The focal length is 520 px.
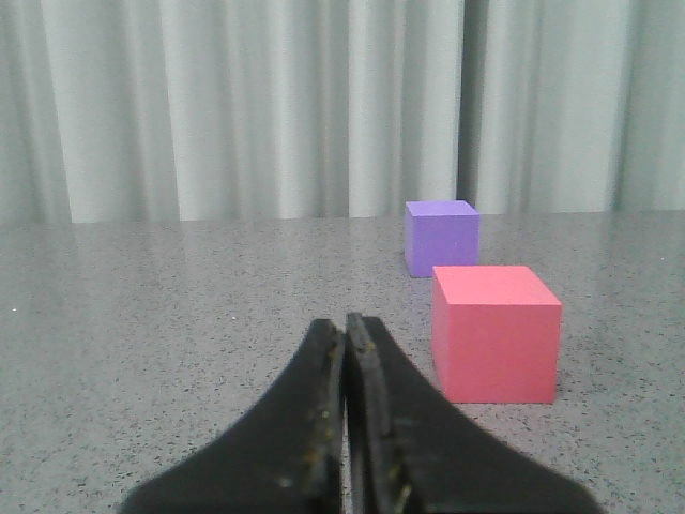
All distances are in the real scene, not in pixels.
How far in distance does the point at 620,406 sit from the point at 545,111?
51.5 centimetres

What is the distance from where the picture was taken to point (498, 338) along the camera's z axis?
0.936 feet

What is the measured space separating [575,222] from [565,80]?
0.623 feet

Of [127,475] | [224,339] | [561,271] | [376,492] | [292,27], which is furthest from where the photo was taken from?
[292,27]

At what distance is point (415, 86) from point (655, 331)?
432 millimetres

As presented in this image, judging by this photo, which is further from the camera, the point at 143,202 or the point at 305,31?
the point at 143,202

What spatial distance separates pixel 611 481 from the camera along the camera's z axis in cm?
23.8

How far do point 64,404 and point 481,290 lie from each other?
248 millimetres

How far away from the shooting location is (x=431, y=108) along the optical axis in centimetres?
69.3

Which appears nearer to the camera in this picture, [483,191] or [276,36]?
[276,36]

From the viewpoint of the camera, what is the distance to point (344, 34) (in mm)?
680

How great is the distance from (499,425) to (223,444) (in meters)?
0.242

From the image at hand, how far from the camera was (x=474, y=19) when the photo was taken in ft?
2.217

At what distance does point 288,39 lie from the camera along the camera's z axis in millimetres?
656

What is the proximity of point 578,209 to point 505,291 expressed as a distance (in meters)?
0.502

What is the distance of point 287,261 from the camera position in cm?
54.2

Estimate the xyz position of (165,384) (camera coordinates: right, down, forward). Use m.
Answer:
(-0.108, 0.092, 0.322)

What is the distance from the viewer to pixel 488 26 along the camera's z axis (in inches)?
26.22

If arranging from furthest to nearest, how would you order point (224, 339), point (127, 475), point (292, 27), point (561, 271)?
point (292, 27), point (561, 271), point (224, 339), point (127, 475)

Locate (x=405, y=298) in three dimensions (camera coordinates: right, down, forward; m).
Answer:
(0.052, 0.055, 0.443)

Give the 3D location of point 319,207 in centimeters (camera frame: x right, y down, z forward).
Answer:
(-3.4, -3.7, 75.0)

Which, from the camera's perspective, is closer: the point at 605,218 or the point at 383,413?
the point at 383,413

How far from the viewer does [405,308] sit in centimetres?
42.1
